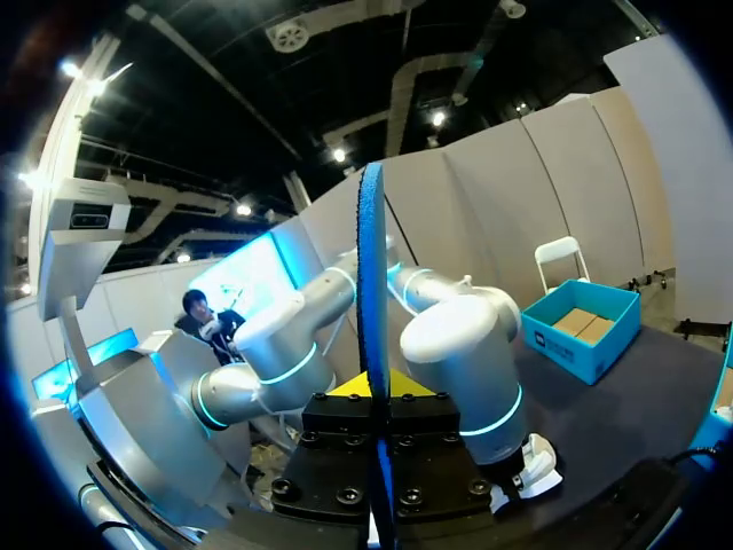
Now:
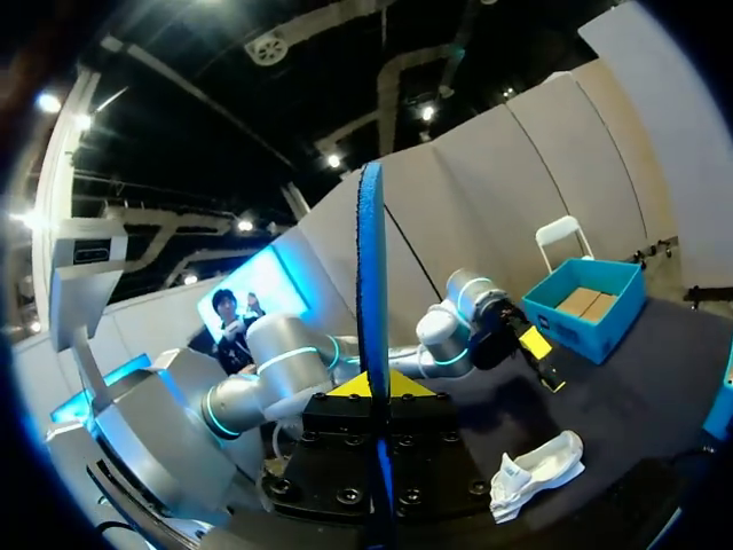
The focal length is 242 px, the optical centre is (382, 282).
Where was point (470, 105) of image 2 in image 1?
[481, 116]
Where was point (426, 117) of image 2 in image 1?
[436, 122]
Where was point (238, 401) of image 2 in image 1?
[230, 392]
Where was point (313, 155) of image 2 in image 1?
[319, 147]
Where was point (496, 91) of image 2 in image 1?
[509, 104]
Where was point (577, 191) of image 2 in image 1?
[580, 214]
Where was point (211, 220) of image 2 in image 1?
[210, 201]
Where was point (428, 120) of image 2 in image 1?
[439, 126]
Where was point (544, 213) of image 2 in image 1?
[546, 231]
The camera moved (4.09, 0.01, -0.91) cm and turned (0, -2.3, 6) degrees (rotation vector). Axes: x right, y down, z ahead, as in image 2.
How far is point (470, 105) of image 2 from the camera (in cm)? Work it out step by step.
Match in image 1: (481, 116)
Lens distortion: too large to triangulate
Depth ≈ 397.4 cm
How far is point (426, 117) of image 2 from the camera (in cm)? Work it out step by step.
Match in image 1: (436, 122)
Lens distortion: too large to triangulate
Depth ≈ 446.0 cm
